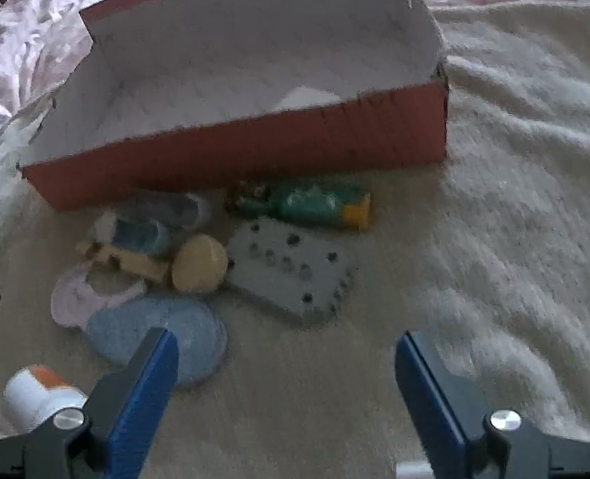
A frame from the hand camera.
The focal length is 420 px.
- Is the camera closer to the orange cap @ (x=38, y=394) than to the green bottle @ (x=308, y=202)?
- yes
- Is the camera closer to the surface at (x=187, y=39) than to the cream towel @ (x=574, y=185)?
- no
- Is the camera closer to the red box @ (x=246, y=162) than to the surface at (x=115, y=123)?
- yes
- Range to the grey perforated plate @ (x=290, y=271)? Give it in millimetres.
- 195 millimetres from the camera.
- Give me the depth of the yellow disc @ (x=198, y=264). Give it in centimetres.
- That's 19.8 centimetres.
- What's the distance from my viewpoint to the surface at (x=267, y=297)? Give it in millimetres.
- Around 189 millimetres.
